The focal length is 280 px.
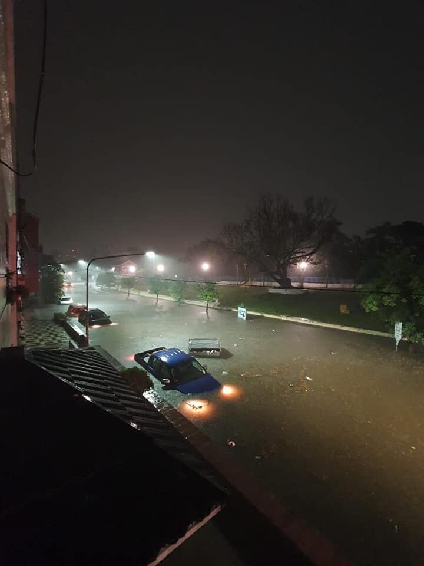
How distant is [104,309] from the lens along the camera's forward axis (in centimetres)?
3167

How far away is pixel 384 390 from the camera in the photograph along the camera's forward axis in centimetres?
1095

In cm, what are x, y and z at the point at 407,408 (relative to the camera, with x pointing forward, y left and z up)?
(955, -665, -427)

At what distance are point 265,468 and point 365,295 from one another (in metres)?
13.7

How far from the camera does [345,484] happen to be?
20.3ft

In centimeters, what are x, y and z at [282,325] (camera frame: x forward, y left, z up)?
(2295, -579, -348)

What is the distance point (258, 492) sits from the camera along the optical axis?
176 inches

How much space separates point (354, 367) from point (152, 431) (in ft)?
43.7

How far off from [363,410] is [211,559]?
748 cm

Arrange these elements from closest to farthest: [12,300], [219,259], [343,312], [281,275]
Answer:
1. [12,300]
2. [343,312]
3. [281,275]
4. [219,259]

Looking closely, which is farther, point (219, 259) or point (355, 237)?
point (219, 259)

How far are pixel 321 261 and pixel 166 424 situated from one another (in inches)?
1668

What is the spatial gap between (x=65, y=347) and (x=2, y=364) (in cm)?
1522

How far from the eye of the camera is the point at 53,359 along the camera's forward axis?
3.76m

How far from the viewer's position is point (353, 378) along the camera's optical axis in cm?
1209

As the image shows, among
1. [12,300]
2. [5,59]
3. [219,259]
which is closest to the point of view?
[5,59]

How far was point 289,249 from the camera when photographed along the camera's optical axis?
113ft

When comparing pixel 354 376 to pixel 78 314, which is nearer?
pixel 354 376

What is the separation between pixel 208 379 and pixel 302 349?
750 cm

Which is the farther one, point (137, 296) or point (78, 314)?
point (137, 296)

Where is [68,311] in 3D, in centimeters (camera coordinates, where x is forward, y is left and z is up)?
(2633, 1342, -262)

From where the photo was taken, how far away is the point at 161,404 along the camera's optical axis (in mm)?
8156

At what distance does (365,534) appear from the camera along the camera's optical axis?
503 centimetres
